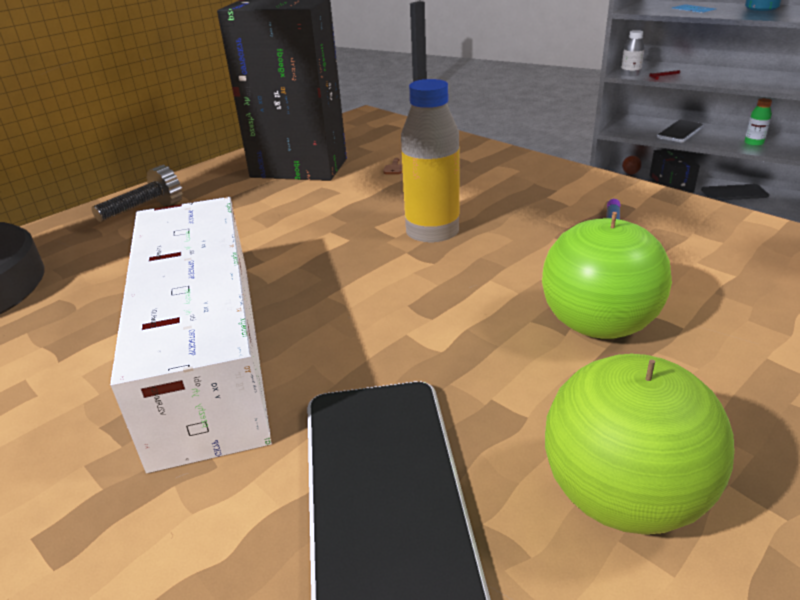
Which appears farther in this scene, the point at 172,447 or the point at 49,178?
the point at 49,178

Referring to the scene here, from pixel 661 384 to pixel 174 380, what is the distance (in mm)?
230

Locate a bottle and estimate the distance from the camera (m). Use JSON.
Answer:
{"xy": [430, 164], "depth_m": 0.510}

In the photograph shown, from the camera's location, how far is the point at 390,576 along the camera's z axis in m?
0.286

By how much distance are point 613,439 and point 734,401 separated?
0.148m

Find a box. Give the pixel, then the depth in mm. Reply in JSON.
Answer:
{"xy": [188, 339], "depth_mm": 343}

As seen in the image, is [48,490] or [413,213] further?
[413,213]

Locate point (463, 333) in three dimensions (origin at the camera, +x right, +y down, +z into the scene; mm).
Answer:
(43, 23, 442)

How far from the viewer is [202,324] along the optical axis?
353 mm

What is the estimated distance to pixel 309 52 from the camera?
1.952 feet

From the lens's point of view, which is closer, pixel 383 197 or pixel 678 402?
pixel 678 402

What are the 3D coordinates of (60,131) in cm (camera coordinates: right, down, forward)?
(-36.1, -17.9, 68.9)

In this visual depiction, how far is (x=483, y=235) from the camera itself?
0.554 metres

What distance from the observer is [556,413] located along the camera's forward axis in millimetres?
298

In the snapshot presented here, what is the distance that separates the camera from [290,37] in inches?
23.27

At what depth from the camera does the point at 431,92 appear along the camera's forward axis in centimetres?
48.6

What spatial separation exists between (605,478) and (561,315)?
15.7cm

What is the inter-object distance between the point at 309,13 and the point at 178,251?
277mm

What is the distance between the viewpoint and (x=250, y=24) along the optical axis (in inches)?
23.31
